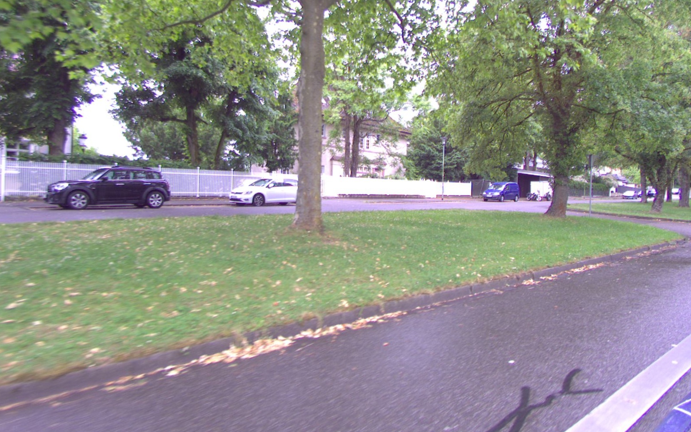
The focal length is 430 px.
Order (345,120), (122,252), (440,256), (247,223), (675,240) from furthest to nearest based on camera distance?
(345,120) → (675,240) → (247,223) → (440,256) → (122,252)

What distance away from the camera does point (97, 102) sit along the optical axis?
23976mm

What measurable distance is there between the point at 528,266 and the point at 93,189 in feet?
47.4

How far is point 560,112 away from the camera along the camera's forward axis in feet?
57.1

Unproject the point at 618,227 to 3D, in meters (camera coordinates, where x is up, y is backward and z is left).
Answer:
(-0.40, -15.79, -9.91)

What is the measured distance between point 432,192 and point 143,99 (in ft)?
85.7

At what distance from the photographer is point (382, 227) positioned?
449 inches

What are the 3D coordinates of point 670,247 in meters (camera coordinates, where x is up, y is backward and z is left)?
(-0.88, -12.95, -9.65)

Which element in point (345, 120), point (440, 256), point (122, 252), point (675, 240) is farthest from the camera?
point (345, 120)

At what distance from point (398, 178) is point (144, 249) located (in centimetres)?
3315

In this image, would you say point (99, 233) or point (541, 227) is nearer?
point (99, 233)

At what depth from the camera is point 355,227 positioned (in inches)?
433

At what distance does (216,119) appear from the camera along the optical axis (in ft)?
86.1

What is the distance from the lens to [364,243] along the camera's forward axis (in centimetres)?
908

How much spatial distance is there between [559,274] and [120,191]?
14760mm

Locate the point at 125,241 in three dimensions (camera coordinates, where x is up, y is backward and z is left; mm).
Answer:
(-449, -7946, 4053)

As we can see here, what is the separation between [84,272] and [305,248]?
3.63 metres

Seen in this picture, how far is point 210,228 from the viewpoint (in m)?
9.70

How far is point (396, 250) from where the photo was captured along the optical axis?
8.65m

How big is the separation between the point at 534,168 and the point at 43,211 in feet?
205

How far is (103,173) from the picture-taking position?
51.5 feet

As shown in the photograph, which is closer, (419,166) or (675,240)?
(675,240)

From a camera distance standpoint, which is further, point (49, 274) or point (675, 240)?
point (675, 240)
